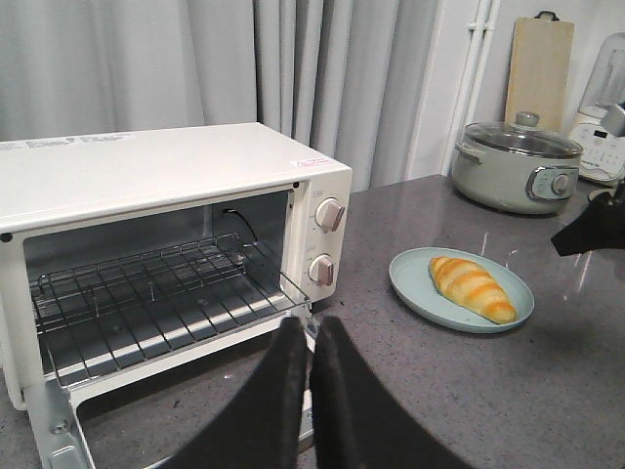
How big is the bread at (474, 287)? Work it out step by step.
Actual size: about 12.8 cm
Edges: (430, 266), (512, 305)
Size in pixels = sqrt((512 - 430)^2 + (305 - 266)^2) = 91 px
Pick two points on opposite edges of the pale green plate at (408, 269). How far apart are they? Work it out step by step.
Actual size: about 19.7 cm
Edges: (390, 273), (532, 308)
Size in pixels = sqrt((532 - 390)^2 + (308 - 273)^2) = 146 px
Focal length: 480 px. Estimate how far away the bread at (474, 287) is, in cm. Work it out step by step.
Depth = focal length * actual size / size in pixels = 480 * 12.8 / 91 = 67.5 cm
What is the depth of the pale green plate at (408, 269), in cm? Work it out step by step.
Depth = focal length * actual size / size in pixels = 480 * 19.7 / 146 = 64.8 cm
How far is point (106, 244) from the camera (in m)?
0.60
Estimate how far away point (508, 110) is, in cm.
120.0
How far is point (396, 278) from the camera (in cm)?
69.0
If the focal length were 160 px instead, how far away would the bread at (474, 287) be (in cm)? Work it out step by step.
Depth = focal length * actual size / size in pixels = 160 * 12.8 / 91 = 22.5 cm
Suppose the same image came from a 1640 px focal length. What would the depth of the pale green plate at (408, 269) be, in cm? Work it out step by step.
Depth = focal length * actual size / size in pixels = 1640 * 19.7 / 146 = 221.3 cm
